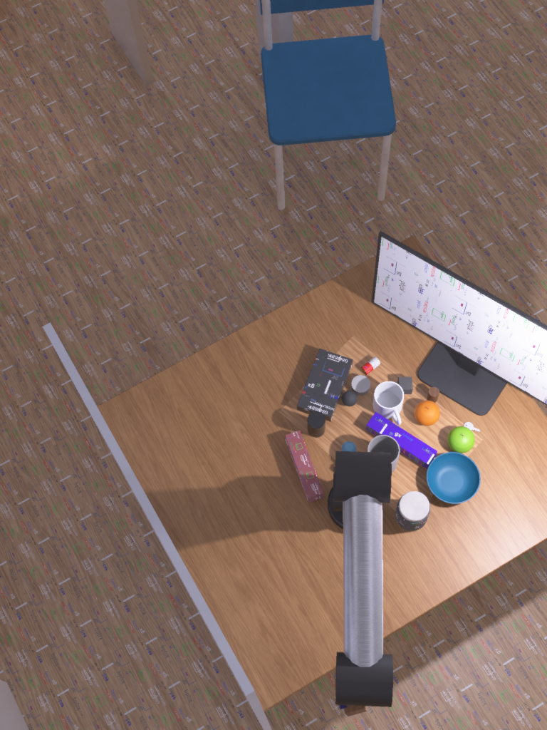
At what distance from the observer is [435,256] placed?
4.08m

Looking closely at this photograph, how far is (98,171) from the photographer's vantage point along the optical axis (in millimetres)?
4275

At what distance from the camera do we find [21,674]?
3.55 m

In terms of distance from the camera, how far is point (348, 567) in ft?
7.68

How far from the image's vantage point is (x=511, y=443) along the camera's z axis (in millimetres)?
2929

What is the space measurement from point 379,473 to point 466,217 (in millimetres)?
2041

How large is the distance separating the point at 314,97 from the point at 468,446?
1527 millimetres

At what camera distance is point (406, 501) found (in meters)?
2.77

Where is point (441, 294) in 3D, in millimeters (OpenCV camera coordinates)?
(412, -172, 2701)

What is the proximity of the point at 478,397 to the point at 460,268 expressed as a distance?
1182 millimetres

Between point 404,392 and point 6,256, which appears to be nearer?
point 404,392

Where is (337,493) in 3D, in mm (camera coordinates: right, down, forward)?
(135, 273, 2336)

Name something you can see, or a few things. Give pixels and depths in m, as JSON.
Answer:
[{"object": "cap", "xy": [360, 385], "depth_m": 2.981}, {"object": "box", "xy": [325, 383], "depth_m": 2.973}]

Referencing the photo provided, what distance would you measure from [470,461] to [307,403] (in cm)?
45.6

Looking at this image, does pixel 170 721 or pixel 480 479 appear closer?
pixel 480 479

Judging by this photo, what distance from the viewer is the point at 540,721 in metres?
3.44

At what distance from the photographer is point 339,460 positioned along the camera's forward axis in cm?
234.2
